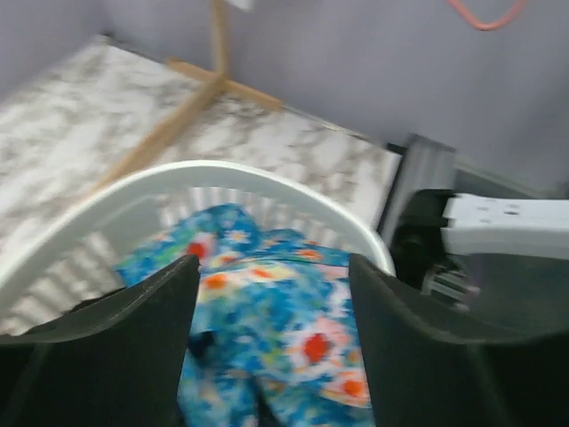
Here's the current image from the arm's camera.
**Question:** quick one: gripper goes right, does it move toward the basket at (64,270)?
**Answer:** no

**Question:** Is the floral garment at (273,307) positioned on the right or on the left of the basket at (64,270), as seen in the image?
**Answer:** right

